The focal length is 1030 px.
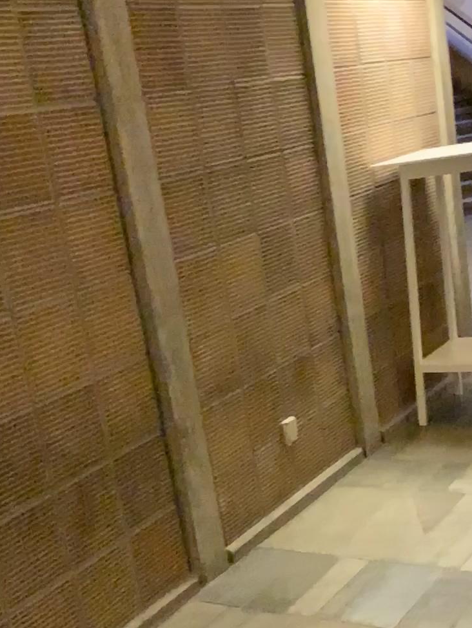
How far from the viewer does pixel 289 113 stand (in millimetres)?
3985

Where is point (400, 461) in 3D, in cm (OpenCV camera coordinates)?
(68, 61, 419)

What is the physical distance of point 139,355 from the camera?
10.5ft

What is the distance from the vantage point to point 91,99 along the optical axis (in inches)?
120

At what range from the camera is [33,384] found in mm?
2803

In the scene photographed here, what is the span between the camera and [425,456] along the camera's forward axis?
4.20 meters

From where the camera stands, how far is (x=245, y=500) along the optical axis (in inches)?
145

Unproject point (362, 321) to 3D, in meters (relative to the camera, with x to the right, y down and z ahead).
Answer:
(0.53, 0.03, 4.35)

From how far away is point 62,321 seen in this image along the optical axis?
9.55 ft

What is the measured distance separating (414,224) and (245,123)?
1.47m

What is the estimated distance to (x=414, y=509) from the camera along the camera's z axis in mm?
3676

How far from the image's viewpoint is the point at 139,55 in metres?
3.24

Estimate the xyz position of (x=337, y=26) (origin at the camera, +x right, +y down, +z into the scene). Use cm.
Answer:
(41, -115, 425)

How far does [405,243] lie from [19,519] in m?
2.61

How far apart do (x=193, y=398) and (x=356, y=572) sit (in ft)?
2.57
